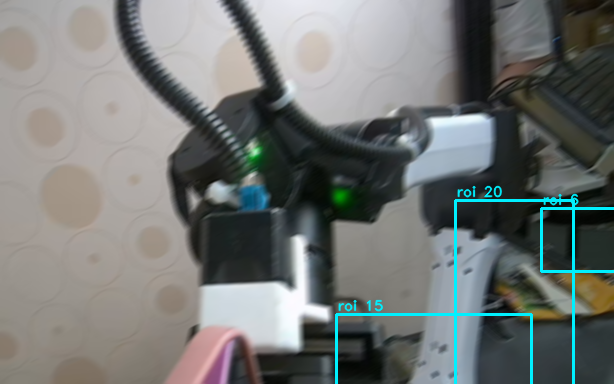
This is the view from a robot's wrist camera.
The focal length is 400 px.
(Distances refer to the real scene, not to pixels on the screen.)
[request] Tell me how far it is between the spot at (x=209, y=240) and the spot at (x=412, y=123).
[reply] 26.9 cm
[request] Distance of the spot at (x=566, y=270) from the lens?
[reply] 98.3 cm
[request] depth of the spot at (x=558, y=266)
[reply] 99.4 cm
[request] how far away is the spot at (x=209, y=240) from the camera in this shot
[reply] 13.7 cm
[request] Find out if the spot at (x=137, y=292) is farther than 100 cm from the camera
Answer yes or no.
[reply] No
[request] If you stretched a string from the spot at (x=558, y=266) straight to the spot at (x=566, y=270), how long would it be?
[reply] 1.6 cm
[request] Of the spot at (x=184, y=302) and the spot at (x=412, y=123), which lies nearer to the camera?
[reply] The spot at (x=412, y=123)
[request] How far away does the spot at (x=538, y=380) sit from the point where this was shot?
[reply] 69.1 cm
